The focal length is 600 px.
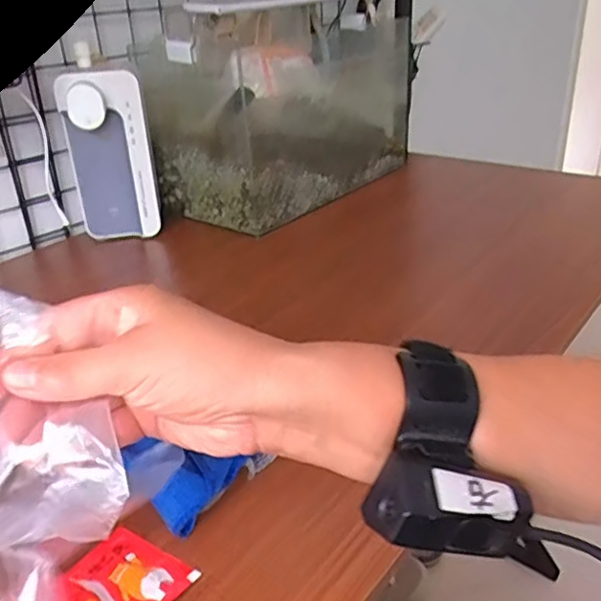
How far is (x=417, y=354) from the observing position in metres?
0.286

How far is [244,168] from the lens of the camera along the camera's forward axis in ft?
2.302

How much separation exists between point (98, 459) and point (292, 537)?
4.84 inches

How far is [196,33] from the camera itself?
28.62 inches

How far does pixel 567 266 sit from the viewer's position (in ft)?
2.976

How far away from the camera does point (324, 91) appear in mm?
803

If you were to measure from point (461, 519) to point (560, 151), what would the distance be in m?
1.986

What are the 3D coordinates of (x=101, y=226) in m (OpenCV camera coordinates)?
(-0.245, -0.092, 0.745)

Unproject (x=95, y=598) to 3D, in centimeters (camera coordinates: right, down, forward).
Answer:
(-10.6, 15.3, 31.0)

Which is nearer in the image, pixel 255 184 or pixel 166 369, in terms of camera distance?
pixel 166 369

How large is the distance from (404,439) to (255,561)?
11.5 cm

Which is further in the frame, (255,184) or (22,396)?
(255,184)

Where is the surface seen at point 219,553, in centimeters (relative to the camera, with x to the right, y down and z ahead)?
(-4.4, 13.9, 33.1)

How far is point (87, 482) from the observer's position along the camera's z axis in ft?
0.821

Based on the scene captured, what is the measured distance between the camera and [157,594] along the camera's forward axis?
0.309 metres

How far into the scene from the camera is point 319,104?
31.65 inches

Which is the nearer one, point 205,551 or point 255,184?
point 205,551

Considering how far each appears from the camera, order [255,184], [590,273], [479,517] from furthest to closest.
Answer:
[590,273] > [255,184] > [479,517]

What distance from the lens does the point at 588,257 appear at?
0.879 meters

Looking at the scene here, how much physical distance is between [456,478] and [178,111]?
669mm

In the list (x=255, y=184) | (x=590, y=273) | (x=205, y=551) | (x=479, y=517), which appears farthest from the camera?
(x=590, y=273)

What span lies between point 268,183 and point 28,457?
20.50 inches

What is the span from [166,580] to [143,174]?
0.513 m
